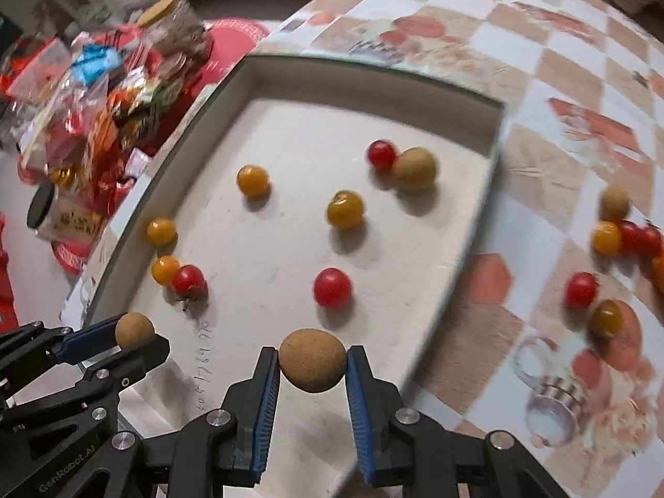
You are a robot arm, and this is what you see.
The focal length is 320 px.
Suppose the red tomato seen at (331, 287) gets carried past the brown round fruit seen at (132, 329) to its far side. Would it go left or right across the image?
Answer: left
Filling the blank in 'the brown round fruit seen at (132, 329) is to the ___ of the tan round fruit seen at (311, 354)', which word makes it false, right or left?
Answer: right
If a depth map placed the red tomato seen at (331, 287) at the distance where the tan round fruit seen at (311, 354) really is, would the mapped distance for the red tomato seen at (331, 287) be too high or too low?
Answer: too low
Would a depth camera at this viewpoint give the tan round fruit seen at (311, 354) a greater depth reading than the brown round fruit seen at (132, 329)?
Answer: no
